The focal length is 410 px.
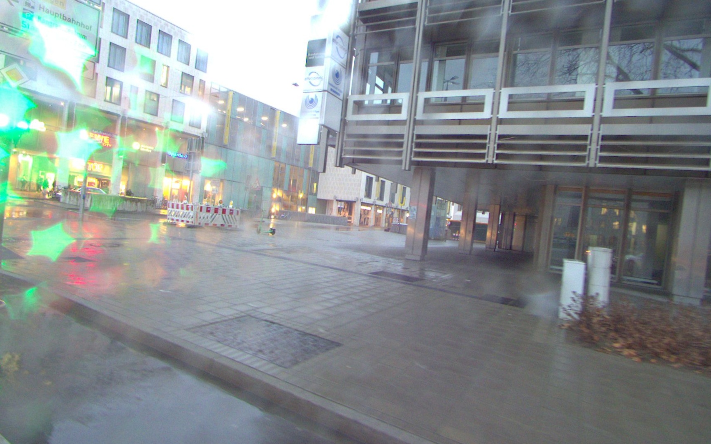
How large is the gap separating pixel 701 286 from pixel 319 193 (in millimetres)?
71417

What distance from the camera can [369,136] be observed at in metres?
14.5

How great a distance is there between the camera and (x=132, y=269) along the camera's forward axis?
763cm

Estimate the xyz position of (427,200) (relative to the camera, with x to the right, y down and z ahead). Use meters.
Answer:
(2.44, -0.71, 13.80)

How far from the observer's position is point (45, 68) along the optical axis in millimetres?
9403

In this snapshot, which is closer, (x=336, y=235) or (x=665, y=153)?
(x=665, y=153)

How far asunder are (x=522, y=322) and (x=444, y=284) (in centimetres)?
312

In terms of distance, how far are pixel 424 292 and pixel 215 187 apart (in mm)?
16063

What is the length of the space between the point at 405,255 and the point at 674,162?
333 inches

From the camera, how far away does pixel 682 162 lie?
10.3m

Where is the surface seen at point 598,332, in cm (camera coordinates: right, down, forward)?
(348, 152, 580)

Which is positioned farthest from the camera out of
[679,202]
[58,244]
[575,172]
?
[679,202]

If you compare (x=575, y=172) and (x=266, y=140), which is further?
(x=266, y=140)

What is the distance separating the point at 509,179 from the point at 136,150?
157 ft

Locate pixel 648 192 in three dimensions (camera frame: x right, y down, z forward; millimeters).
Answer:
(9523, -922, 13204)

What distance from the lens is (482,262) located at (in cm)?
1578

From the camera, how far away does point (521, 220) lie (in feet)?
111

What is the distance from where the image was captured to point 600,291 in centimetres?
700

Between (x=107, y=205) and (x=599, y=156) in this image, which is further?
(x=107, y=205)

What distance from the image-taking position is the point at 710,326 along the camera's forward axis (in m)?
6.19

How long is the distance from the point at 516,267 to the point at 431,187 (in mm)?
4454

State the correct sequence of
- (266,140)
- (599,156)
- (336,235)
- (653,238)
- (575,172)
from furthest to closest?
(266,140) > (336,235) > (653,238) > (575,172) > (599,156)

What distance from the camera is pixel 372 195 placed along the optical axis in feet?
257
